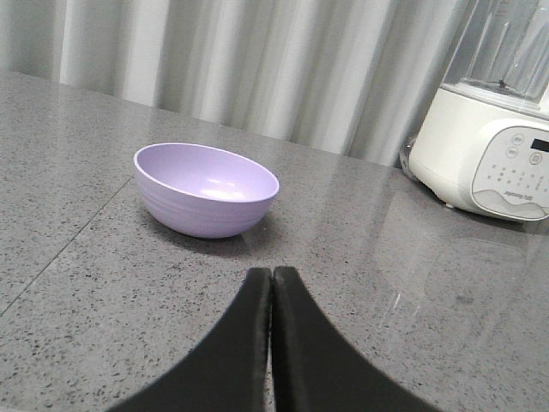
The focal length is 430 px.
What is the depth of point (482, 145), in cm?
61.3
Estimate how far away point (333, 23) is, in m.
0.780
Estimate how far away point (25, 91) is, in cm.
68.1
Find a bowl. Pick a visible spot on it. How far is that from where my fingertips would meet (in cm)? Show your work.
Where the fingertips would meet: pixel (274, 300), depth ~ 12.0 cm
Bowl: pixel (229, 184), depth ~ 45.7 cm
Ahead = object depth - fingertip depth = 45.7 - 12.0 = 33.7 cm
Right of the fingertips ~ -4.8 cm
Down from the fingertips ~ -4.1 cm
Distance = sqrt(ahead**2 + right**2 + down**2) = sqrt(33.7**2 + (-4.8)**2 + (-4.1)**2) = 34.3 cm
